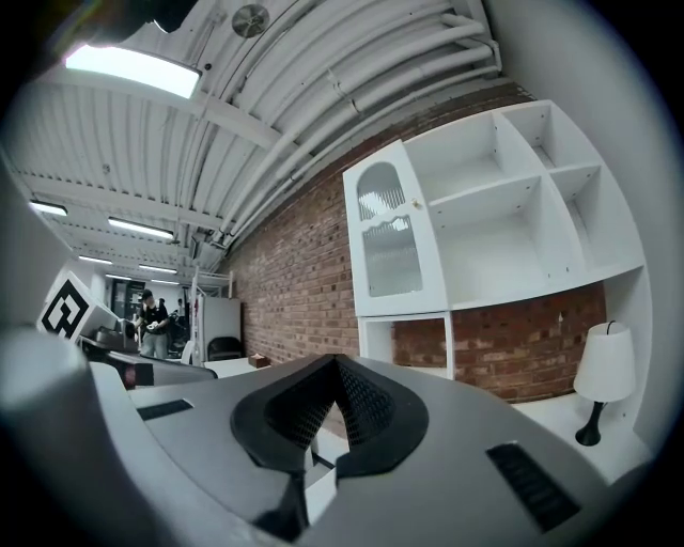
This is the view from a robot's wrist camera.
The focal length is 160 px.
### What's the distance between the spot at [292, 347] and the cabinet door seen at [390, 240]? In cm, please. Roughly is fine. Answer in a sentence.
The Euclidean distance from the spot at [292, 347] to the cabinet door seen at [390, 240] measures 120 centimeters.

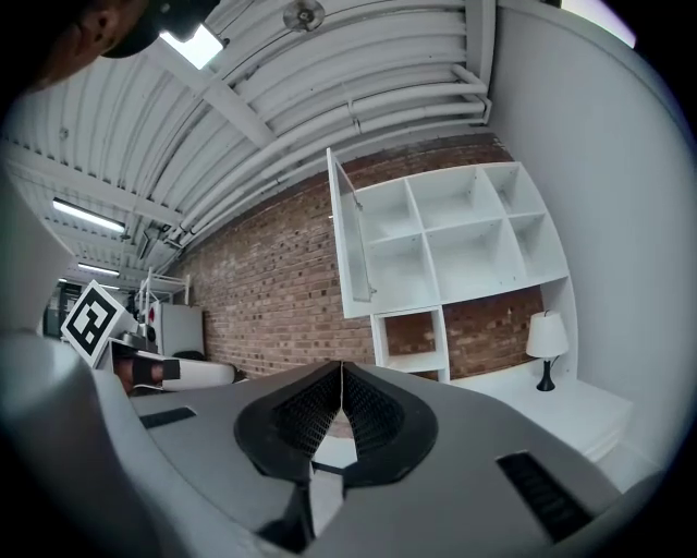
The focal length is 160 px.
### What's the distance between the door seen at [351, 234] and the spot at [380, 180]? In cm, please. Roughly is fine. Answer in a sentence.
The Euclidean distance from the door seen at [351, 234] to the spot at [380, 180] measures 85 centimeters.

